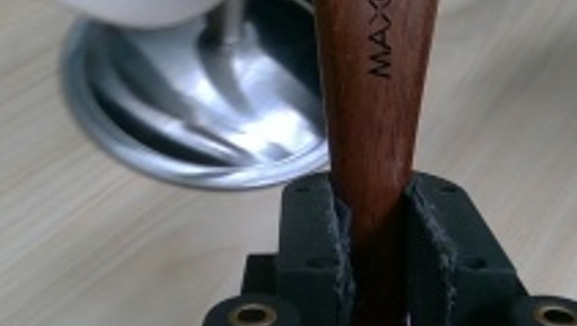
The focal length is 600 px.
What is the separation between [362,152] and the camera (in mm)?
85

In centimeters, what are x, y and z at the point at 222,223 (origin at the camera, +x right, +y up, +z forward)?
(-2.6, -2.5, 24.2)

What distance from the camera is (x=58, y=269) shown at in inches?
8.70

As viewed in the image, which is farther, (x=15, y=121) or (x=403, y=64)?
(x=15, y=121)

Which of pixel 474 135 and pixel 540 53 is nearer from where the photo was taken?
pixel 474 135

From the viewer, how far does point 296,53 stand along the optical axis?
0.978ft

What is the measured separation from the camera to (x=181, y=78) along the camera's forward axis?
27.8 cm

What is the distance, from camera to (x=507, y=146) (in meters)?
0.289

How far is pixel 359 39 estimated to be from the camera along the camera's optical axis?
0.082 metres

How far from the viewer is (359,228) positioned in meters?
0.090

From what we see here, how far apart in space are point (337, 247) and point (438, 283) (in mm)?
14

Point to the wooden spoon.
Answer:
(376, 34)

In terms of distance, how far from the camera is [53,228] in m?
0.231

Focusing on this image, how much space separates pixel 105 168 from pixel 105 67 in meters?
0.054

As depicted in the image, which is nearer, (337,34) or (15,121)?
(337,34)

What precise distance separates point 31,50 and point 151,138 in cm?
7.9

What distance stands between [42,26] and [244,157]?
4.89 inches

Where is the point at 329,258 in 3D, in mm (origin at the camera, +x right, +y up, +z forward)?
(5, -12, 74)
